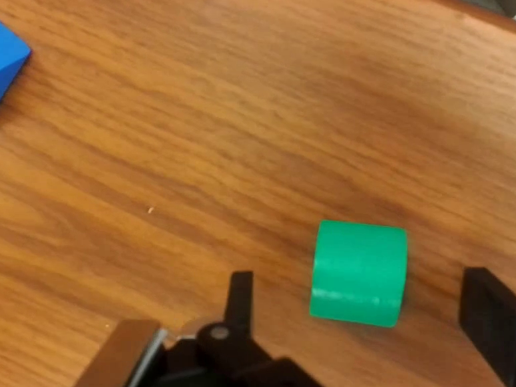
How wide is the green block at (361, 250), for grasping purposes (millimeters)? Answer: My estimate is 30 mm.
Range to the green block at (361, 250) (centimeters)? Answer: Roughly 16.2 cm.
